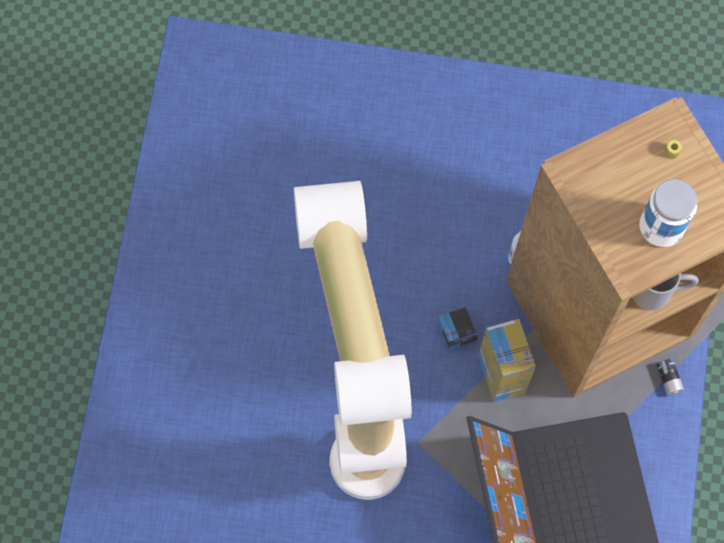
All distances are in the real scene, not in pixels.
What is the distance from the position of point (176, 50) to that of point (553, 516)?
116.6cm

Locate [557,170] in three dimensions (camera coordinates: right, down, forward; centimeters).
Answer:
(31.2, -16.0, 289.6)

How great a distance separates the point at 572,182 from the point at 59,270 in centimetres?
171.8

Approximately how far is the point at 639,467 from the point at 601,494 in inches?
3.40

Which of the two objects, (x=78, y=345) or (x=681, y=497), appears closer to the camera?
(x=681, y=497)

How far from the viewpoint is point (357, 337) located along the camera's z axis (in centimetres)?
293.9

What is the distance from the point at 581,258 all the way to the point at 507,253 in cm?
53.1

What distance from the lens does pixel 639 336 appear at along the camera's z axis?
11.087 feet

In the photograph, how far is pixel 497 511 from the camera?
3.114 m

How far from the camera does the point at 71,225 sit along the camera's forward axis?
428.7 cm

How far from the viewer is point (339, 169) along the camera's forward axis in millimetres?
3495

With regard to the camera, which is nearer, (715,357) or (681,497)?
(681,497)

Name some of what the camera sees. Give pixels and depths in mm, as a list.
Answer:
- box (506, 360): 3193 mm
- jar (668, 213): 2746 mm

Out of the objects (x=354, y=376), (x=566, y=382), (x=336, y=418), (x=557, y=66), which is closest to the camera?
(x=354, y=376)

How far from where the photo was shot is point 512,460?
326.5 centimetres

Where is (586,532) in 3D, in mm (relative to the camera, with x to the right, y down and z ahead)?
(402, 467, 3256)

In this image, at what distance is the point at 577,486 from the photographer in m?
3.284

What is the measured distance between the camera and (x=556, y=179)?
289.0cm
